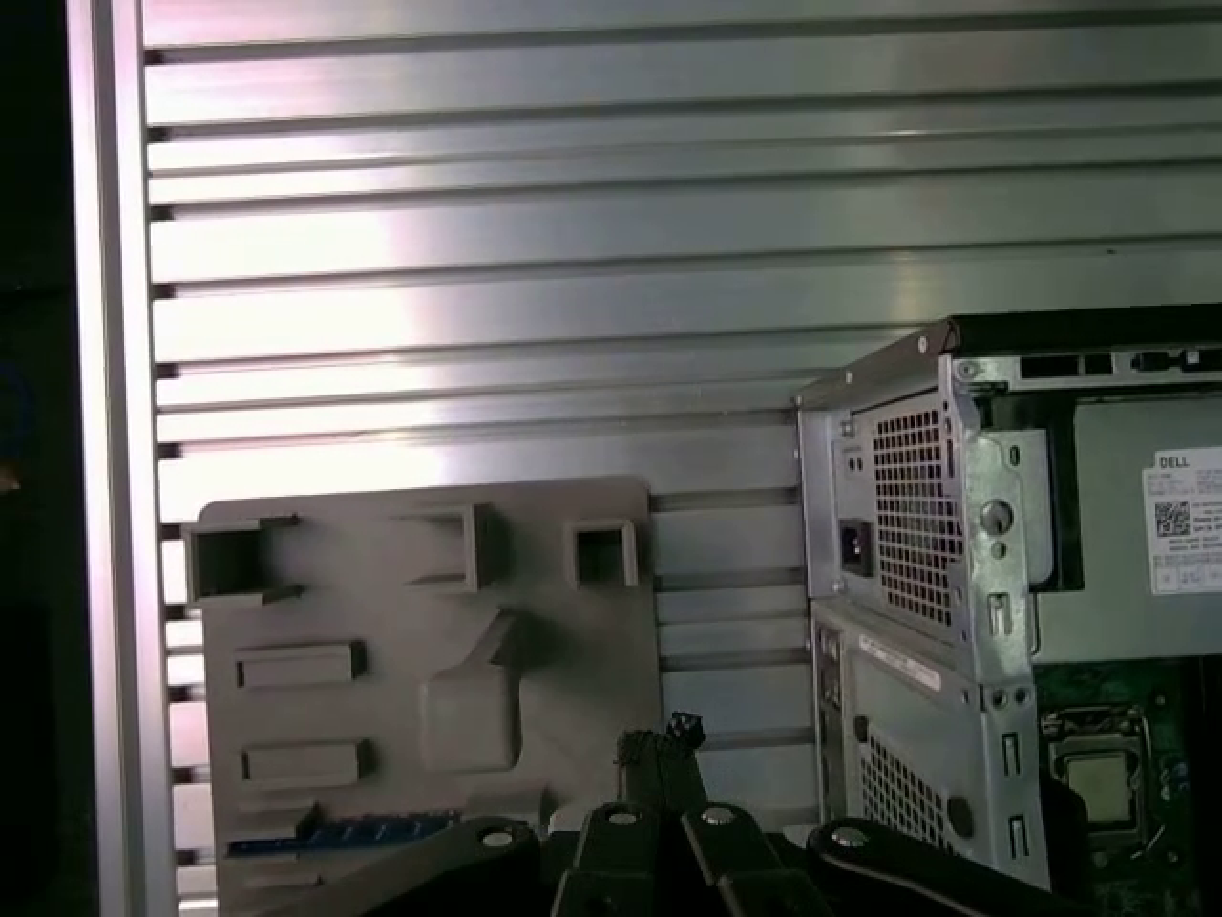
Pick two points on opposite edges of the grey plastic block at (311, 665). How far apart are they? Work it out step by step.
Actual size ≈ 5.9 cm
Edges: (237, 671), (361, 661)
Size in the image = sqrt((361 - 237)^2 + (671 - 661)^2) = 124 px
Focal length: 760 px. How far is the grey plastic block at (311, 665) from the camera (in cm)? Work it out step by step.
Depth = focal length * actual size / size in the image = 760 * 5.9 / 124 = 36.2 cm
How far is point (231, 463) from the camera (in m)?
0.373
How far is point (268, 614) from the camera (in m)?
0.364
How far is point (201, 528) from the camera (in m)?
0.327
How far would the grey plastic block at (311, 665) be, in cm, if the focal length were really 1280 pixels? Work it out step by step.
Depth = focal length * actual size / size in the image = 1280 * 5.9 / 124 = 60.9 cm
